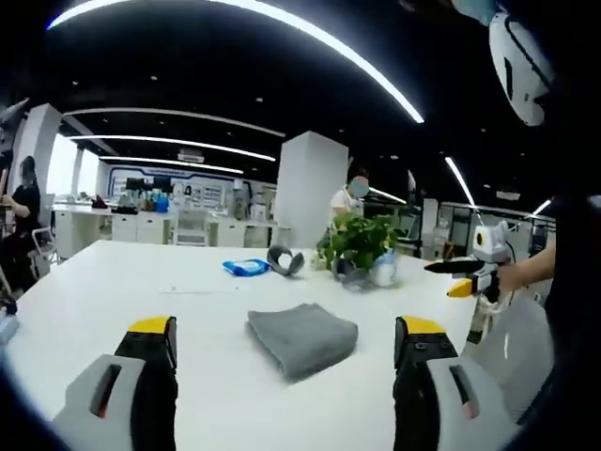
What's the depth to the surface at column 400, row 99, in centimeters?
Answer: 178.8 centimeters
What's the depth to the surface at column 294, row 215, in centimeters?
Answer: 363.8 centimeters
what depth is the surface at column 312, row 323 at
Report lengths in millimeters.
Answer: 372 millimeters
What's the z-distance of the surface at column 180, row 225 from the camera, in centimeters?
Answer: 244.4 centimeters
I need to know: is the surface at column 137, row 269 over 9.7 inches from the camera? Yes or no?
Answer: yes
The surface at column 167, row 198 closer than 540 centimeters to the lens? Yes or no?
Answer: yes
